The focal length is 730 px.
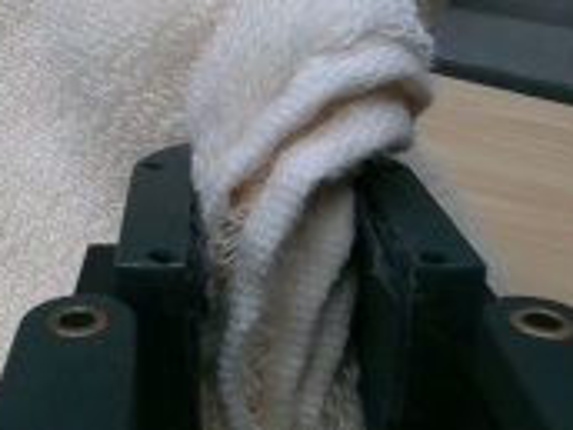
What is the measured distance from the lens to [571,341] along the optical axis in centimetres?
7.0

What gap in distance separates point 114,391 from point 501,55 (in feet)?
5.163

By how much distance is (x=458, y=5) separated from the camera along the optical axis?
1.672 m

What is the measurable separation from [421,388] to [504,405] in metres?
0.014

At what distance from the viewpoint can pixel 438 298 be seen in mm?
77

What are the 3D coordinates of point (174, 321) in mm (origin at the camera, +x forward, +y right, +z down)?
(77, -12, 11)

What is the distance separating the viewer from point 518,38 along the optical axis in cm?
155.9

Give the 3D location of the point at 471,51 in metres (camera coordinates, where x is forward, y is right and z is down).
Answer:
(1.543, 0.381, -0.343)

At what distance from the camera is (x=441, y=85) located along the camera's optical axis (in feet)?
1.737

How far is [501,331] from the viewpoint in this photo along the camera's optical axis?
0.234 feet

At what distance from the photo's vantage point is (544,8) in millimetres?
1632

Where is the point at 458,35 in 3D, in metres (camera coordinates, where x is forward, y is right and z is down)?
(1.593, 0.367, -0.391)

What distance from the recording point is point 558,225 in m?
0.427

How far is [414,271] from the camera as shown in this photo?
0.076m
